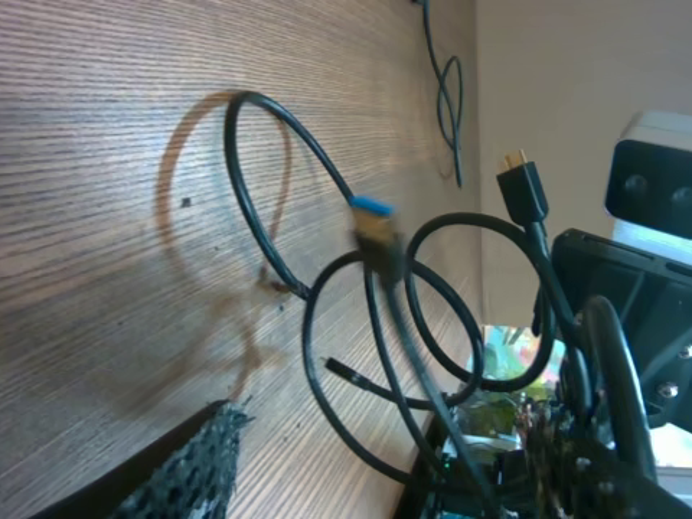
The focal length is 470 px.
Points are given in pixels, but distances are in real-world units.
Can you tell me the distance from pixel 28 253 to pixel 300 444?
0.205 meters

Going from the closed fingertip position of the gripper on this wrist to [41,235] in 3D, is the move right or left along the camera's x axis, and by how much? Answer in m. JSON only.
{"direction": "left", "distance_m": 0.102}

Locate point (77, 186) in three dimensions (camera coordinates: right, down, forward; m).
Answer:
(-0.089, -0.024, 0.164)

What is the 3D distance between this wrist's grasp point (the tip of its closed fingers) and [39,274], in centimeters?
12.2

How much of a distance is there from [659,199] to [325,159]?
19.9 centimetres

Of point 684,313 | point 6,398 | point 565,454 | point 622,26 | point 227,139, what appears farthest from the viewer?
point 622,26

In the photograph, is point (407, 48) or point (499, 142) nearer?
point (407, 48)

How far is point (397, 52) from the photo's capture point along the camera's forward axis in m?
0.452

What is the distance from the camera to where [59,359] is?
0.160 m

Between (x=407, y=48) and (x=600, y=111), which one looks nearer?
(x=407, y=48)

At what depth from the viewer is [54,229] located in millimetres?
157

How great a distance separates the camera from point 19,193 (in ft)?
0.486

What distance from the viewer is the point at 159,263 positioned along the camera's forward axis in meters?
0.197

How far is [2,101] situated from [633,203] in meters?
0.222

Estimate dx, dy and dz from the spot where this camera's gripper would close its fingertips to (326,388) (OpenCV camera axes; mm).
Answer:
(-21, 57, 237)

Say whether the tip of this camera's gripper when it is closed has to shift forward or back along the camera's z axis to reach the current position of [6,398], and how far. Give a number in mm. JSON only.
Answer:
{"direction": "forward", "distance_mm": 51}

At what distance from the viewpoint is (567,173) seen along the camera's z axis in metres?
0.821

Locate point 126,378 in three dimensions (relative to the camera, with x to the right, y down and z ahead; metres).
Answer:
(-0.082, 0.045, 0.183)

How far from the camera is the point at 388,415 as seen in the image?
1.478 ft

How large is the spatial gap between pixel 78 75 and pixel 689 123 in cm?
21.7

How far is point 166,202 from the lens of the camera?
0.199 meters

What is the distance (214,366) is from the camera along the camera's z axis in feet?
0.745

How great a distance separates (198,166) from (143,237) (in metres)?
0.043

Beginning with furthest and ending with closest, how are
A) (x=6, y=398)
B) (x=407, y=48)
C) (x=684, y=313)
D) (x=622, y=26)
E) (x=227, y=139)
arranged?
(x=622, y=26) → (x=407, y=48) → (x=227, y=139) → (x=684, y=313) → (x=6, y=398)

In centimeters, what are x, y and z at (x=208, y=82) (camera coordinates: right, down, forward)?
(-6.2, -8.0, 21.9)

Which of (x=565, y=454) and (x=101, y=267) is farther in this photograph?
(x=101, y=267)

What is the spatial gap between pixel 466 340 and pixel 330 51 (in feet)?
2.021
